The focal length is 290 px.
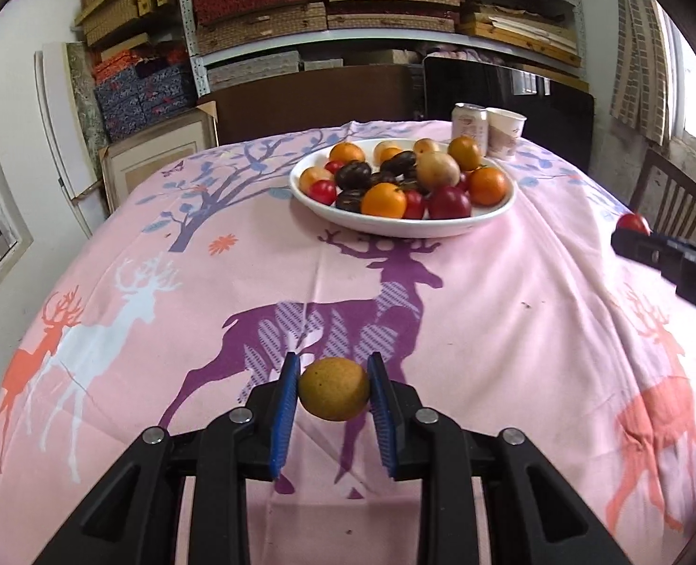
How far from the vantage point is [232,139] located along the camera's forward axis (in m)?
1.06

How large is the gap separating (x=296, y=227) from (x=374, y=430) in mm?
208

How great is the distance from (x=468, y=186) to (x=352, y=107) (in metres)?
0.98

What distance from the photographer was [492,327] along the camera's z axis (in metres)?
0.18

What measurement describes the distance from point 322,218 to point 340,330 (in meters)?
0.14

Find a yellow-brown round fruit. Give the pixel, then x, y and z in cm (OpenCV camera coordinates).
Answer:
[334, 388], at (-0.5, 4.0, 10.4)

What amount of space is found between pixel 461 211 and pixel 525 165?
29.6 cm

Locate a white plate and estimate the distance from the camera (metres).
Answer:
(402, 225), 0.219 metres

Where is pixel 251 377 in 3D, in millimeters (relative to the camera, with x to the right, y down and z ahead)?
(-60, 59, 168)

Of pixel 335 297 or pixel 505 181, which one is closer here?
pixel 335 297

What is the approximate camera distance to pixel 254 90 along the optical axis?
3.140 feet

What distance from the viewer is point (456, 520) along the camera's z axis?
0.04 meters

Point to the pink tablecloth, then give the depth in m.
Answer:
[501,319], 0.187 m

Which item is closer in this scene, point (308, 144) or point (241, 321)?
point (241, 321)

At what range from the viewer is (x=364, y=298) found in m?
0.21

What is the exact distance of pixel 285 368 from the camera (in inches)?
4.26

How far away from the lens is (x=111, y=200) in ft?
3.36

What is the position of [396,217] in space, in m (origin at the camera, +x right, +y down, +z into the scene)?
(0.040, -0.053, 0.231)

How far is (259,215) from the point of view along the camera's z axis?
0.31m

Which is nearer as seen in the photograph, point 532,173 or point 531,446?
point 531,446
